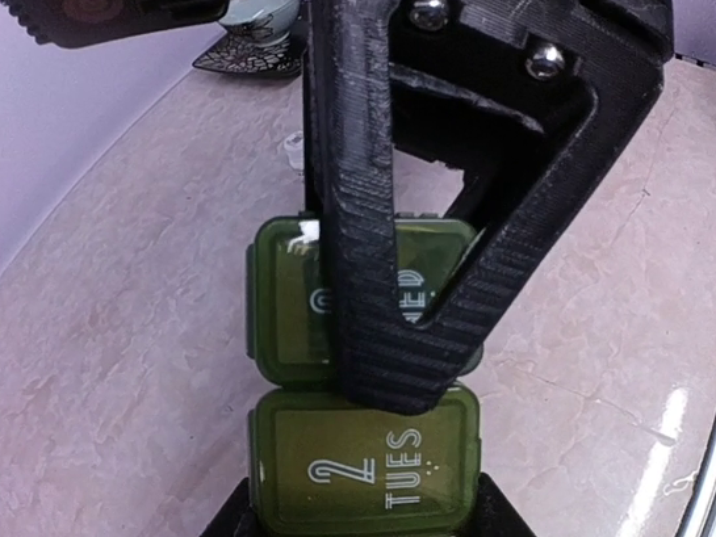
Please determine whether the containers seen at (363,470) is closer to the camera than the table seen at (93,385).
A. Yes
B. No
A. Yes
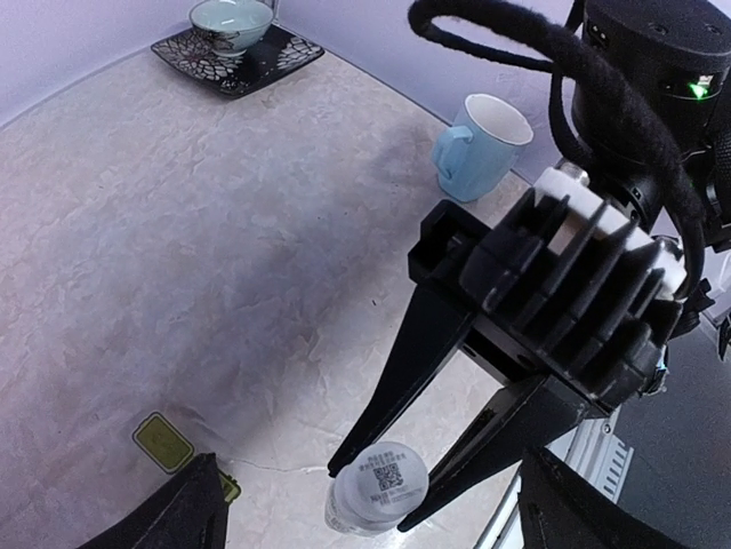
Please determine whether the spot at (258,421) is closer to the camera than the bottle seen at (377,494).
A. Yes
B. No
B. No
